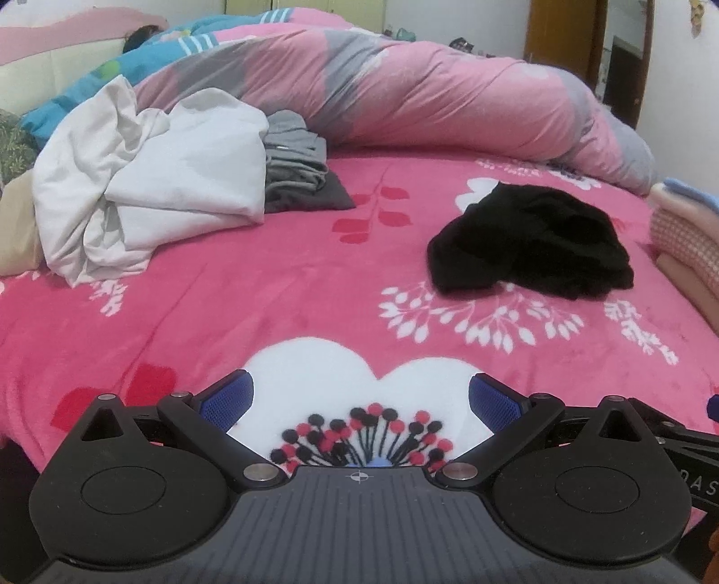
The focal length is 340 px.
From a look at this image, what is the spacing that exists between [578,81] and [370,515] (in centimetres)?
106.8

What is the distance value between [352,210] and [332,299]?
20.0cm

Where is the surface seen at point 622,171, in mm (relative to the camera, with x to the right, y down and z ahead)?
(775, -369, 727)

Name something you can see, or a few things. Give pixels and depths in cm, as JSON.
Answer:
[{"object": "grey folded garment", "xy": [296, 175], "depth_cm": 44.9}, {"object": "crumpled white garment", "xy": [152, 179], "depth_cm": 33.0}, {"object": "long rolled pink-and-grey duvet", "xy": [427, 99], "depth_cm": 55.9}]

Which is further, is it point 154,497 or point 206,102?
point 206,102

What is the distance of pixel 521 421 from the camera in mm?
78

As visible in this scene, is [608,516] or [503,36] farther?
[503,36]

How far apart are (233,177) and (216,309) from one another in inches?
7.50

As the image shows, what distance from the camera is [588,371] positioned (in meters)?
0.24

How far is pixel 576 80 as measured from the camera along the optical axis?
0.65 meters

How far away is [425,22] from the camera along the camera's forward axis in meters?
1.76

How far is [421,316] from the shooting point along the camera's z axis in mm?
288

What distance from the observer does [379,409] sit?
21.4 cm

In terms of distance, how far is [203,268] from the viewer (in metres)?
0.32

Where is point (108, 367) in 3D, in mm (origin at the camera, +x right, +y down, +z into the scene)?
(-200, 57, 208)

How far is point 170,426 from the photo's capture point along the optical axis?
7.6cm

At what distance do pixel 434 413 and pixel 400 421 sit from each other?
0.97 inches

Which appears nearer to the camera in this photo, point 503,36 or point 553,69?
point 553,69
